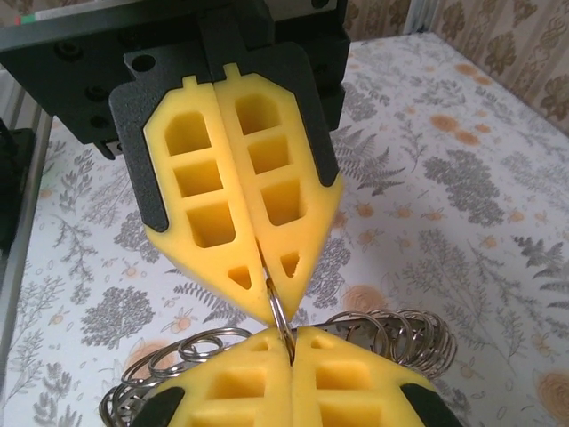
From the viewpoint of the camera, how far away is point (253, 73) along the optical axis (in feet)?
0.299

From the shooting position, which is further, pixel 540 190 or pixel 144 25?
pixel 540 190

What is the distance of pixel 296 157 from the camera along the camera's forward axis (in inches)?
3.51

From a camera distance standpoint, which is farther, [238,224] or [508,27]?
[508,27]

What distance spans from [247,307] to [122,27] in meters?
0.081

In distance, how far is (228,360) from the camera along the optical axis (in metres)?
0.072

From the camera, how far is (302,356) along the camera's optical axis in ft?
0.240

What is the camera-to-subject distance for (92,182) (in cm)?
41.9

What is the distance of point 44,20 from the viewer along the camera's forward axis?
0.306ft

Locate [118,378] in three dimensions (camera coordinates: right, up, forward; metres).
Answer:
(-0.137, -0.135, 0.280)

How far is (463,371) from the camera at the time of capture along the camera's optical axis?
289 millimetres

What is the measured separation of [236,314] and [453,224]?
0.257 metres

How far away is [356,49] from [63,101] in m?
0.644

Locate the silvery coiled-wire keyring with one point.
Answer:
(404,334)

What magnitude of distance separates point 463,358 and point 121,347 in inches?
11.60

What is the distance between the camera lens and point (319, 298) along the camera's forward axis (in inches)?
12.95

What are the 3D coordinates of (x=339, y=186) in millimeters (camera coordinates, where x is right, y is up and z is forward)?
(14, 7, 90)

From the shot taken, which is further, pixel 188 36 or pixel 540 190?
pixel 540 190
